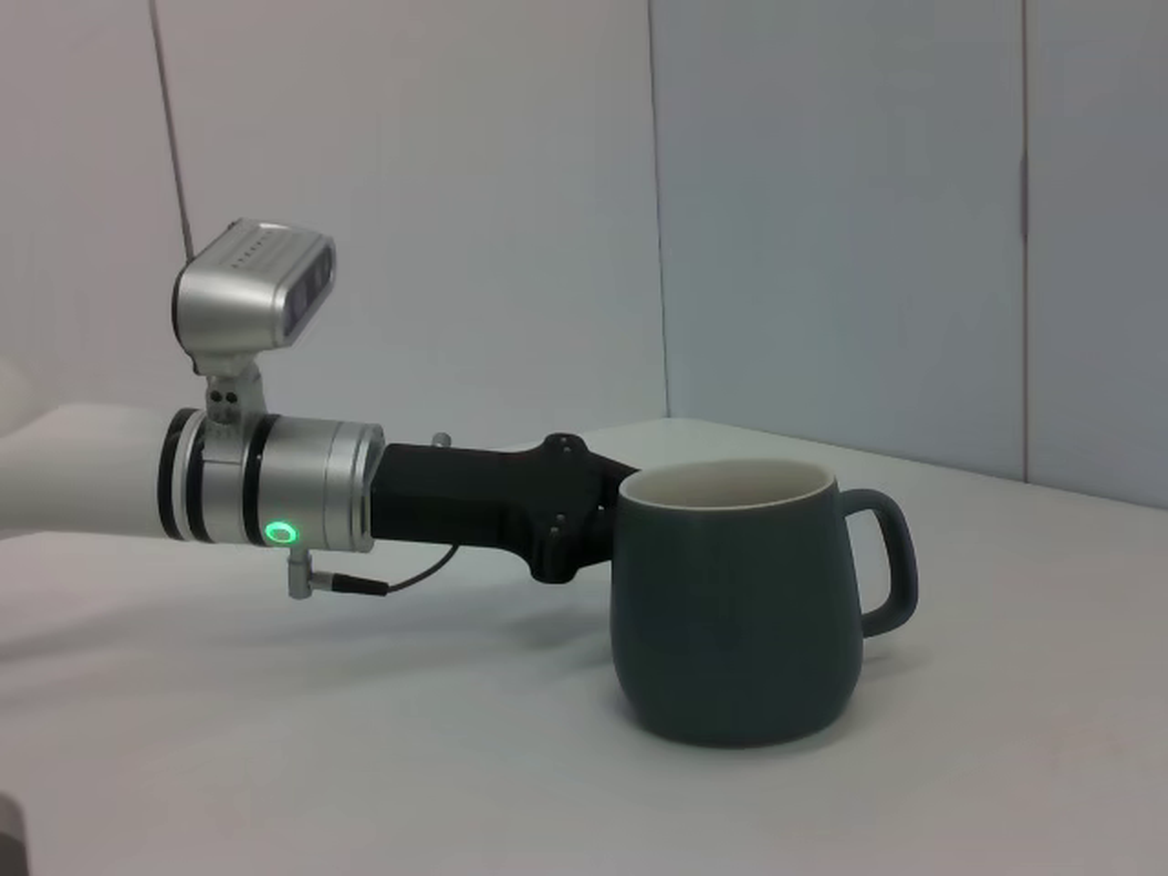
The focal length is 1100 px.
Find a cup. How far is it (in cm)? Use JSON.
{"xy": [740, 628], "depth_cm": 38.3}
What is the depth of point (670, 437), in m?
0.970
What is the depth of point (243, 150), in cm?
84.2
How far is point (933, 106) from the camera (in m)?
0.744
